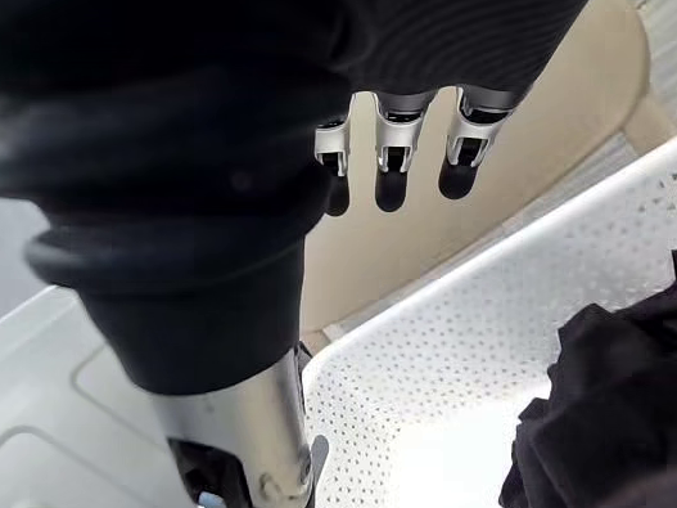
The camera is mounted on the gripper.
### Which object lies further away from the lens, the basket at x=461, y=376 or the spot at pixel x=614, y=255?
the basket at x=461, y=376

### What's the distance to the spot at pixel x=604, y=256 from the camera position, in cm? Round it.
26 cm

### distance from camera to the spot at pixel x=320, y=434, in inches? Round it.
13 in

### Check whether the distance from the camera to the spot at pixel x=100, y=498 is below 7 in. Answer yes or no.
no

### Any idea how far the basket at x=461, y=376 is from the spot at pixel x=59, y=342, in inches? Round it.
16 in

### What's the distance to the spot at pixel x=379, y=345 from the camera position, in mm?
334 mm

